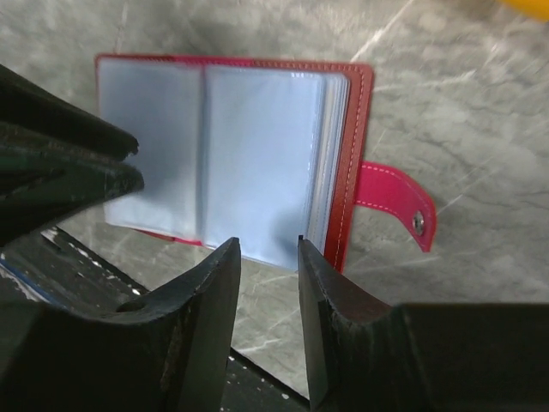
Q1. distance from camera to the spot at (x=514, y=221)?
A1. The depth is 14.1 cm.

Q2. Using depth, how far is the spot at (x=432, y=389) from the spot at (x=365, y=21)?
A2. The distance is about 15.0 cm.

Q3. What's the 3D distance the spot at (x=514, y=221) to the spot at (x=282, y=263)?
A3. roughly 10.5 cm

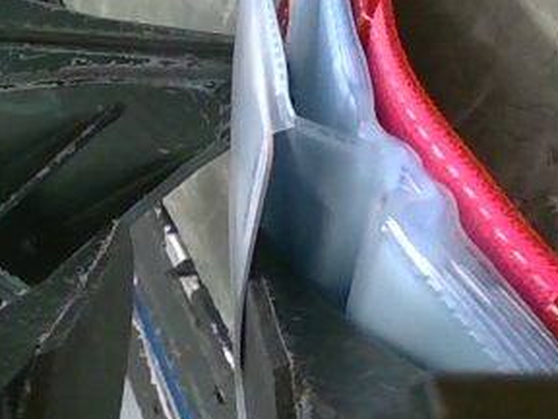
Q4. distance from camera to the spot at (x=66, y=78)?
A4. The depth is 15.2 cm.

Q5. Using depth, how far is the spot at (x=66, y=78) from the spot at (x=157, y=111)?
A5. The distance is about 2.1 cm.

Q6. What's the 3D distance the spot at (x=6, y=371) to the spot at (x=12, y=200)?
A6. roughly 9.8 cm

